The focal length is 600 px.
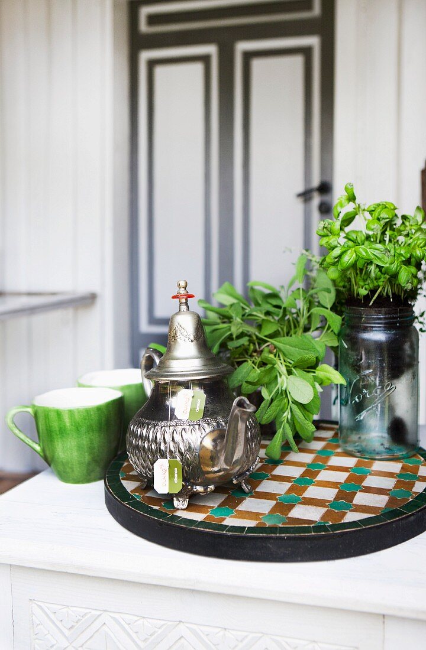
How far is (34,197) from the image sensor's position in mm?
2520

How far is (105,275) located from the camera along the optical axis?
2.48m

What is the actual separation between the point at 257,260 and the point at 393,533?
194cm

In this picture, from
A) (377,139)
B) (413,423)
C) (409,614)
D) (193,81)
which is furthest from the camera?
(193,81)

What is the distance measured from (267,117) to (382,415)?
73.3 inches

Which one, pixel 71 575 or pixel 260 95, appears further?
pixel 260 95

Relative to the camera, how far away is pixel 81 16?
7.97ft

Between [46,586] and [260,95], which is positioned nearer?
[46,586]

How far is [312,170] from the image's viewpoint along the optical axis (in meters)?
2.48

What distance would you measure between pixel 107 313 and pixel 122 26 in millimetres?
1234

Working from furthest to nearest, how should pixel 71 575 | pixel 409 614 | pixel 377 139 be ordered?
pixel 377 139 > pixel 71 575 > pixel 409 614

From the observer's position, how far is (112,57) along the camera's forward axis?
244cm

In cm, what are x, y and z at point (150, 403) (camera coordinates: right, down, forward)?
(-8, 11, 82)

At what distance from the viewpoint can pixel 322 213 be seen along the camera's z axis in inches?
97.0

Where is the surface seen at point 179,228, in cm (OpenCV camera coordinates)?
(-15, -42, 266)

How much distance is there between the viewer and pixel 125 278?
2658mm

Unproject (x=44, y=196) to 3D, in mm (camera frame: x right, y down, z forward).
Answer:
(-704, -537, 2512)

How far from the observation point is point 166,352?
0.82 m

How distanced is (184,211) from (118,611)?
2123 millimetres

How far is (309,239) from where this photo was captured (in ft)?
8.20

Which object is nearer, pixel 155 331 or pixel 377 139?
pixel 377 139

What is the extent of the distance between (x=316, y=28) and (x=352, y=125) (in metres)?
0.50

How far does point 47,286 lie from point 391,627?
216 centimetres
